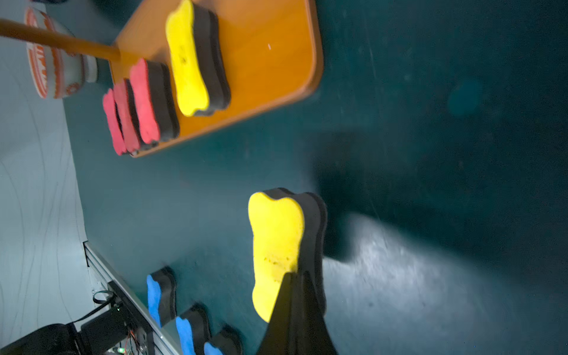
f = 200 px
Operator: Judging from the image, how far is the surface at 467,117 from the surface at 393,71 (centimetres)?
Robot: 3.9 cm.
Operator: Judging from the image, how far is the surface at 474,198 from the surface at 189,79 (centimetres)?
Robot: 18.5 cm.
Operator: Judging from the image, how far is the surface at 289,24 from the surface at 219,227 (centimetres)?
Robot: 17.2 cm.
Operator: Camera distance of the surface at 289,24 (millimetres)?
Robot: 120 mm.
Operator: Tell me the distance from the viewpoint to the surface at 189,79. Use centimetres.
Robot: 14.8 cm.
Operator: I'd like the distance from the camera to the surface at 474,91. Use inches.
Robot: 3.4 in.
